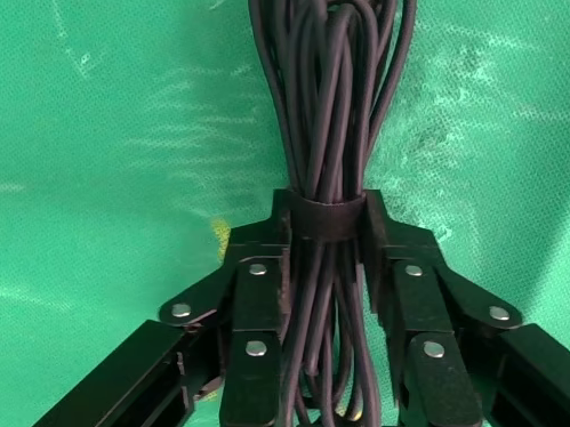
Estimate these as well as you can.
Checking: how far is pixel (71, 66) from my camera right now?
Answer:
around 16.4 cm
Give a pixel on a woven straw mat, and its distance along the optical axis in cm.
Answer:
not in this picture
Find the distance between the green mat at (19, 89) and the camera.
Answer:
around 16.8 cm
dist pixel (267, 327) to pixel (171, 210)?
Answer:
around 8.7 cm
